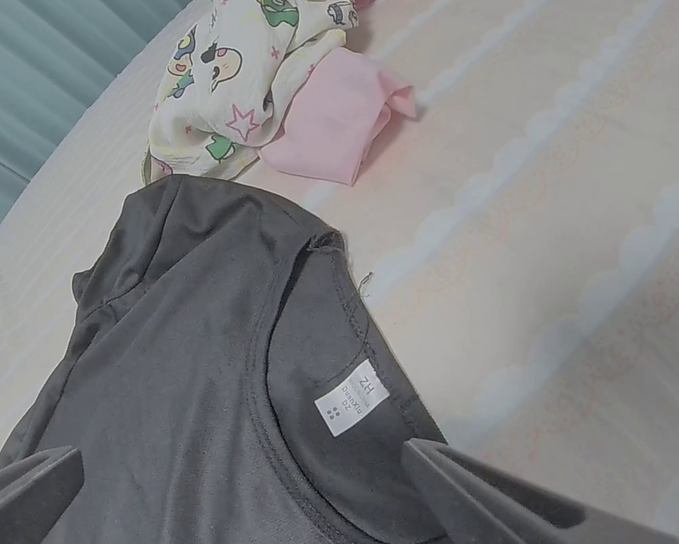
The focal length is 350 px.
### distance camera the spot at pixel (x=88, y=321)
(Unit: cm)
24.8 centimetres

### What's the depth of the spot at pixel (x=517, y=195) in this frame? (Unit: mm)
170 millimetres

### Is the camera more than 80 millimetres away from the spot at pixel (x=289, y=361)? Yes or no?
yes

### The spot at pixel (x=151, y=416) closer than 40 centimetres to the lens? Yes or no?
yes

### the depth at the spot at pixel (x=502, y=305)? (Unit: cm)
15.1 centimetres

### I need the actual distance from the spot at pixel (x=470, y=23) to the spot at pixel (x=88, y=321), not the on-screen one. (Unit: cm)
39.5 centimetres

